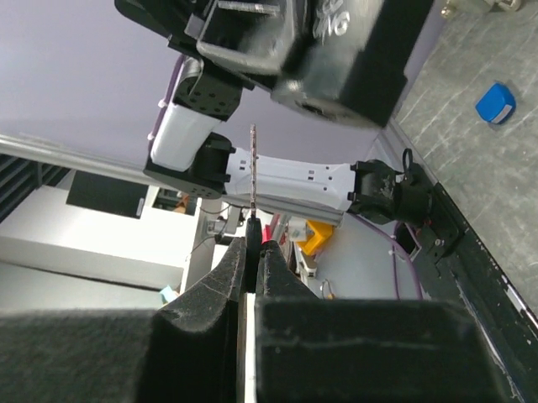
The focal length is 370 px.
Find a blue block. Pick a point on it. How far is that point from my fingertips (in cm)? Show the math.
Where the fingertips would meet: pixel (259, 245), depth ≈ 14.9 cm
Blue block: pixel (496, 105), depth ≈ 48.7 cm
Forward = object depth − fingertip depth = 48.7 − 14.9 = 33.8 cm
Right of the fingertips ≈ 30.5 cm
Down from the fingertips ≈ -14.6 cm
Straight-line distance = √(forward² + right² + down²) = √(33.8² + 30.5² + (-14.6)²) = 47.8 cm
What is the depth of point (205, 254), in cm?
107.3
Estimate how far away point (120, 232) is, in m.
3.513
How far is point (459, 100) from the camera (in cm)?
59.7
